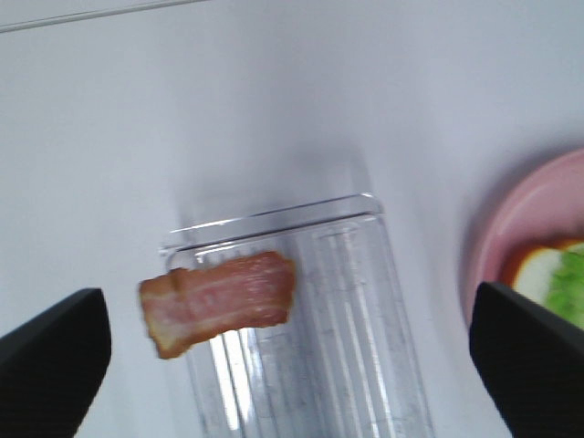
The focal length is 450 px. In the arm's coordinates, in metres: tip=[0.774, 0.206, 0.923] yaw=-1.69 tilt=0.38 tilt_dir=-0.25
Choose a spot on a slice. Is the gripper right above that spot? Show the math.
Slice: at (189, 306)
Spot straight below the gripper: (269, 247)
Gap right in the image ≈ -0.049 m
Gap up in the image ≈ -0.032 m
Image right, in the arm's axes = (cos(yaw), sin(yaw)) = (cos(-1.69), sin(-1.69)) = (-0.119, -0.993)
Image up, in the arm's axes = (-sin(yaw), cos(yaw)) = (0.993, -0.119)
Move = gap right × image right + gap up × image up = -0.049 × (-0.119, -0.993) + (-0.032) × (0.993, -0.119) = (-0.026, 0.052) m
Target = tip + move = (0.774, 0.206) + (-0.026, 0.052) = (0.748, 0.258) m
Length of the move = √((-0.026)² + 0.052²) = 0.058 m
Lined up (within 0.02 m)? 0.058 ≥ 0.02, so no
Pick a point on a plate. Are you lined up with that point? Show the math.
Plate: at (542, 209)
Spot straight below the gripper: (269, 247)
Gap right in the image ≈ 0.190 m
Gap up in the image ≈ 0.030 m
Image right, in the arm's axes = (cos(yaw), sin(yaw)) = (cos(-1.69), sin(-1.69)) = (-0.119, -0.993)
Image up, in the arm's axes = (-sin(yaw), cos(yaw)) = (0.993, -0.119)
Move = gap right × image right + gap up × image up = 0.190 × (-0.119, -0.993) + 0.030 × (0.993, -0.119) = (0.007, -0.192) m
Target = tip + move = (0.774, 0.206) + (0.007, -0.192) = (0.781, 0.014) m
Length of the move = √(0.007² + (-0.192)²) = 0.192 m
Lined up (within 0.02 m)? 0.192 ≥ 0.02, so no
